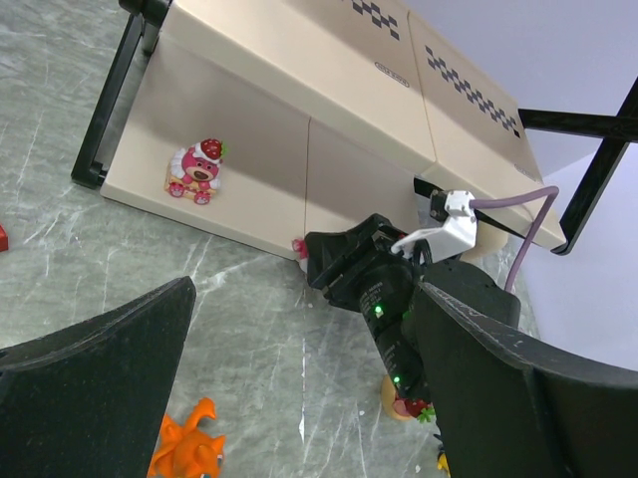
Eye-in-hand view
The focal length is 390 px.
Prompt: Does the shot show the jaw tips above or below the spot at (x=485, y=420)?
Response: above

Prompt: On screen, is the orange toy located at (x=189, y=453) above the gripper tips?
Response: no

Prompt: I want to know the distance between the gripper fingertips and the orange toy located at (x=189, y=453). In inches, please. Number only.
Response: 9.0

